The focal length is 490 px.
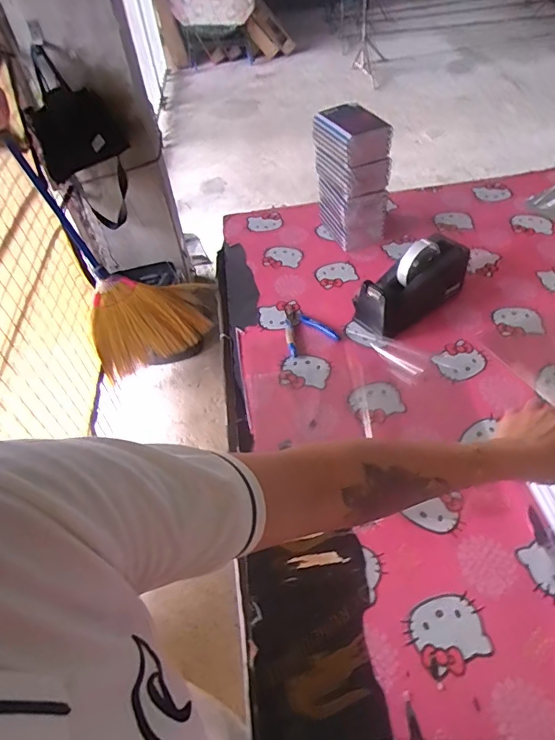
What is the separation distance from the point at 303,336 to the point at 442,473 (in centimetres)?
43.3

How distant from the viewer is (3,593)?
0.203m

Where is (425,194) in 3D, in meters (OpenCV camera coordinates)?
(0.349, -0.414, 1.161)

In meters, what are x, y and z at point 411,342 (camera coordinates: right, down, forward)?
(0.225, -0.046, 0.825)

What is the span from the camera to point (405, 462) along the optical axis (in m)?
0.434

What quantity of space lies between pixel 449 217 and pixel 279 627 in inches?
35.70

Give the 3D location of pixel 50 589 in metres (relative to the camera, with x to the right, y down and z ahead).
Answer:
(-0.099, 0.096, 0.215)

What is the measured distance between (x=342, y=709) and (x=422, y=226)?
0.903 metres

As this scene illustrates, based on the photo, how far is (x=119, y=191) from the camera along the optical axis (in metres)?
1.874

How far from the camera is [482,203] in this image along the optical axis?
111.6cm

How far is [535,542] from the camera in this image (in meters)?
0.586

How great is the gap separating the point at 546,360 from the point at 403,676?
52.1cm

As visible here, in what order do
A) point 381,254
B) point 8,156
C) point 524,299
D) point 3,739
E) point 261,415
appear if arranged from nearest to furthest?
point 3,739
point 261,415
point 524,299
point 381,254
point 8,156

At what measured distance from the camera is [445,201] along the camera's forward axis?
1.127m

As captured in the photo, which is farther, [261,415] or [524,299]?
[524,299]

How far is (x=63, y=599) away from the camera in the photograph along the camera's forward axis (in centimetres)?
21.8

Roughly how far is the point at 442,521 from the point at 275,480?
0.334 m

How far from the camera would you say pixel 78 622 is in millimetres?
221

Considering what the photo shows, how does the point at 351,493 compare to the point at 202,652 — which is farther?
the point at 202,652

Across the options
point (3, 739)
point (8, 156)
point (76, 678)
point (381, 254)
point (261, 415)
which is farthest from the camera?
point (8, 156)

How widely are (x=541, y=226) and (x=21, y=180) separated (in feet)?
4.472

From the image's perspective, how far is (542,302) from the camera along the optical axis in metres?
0.866

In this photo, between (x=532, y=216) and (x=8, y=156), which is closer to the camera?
(x=532, y=216)
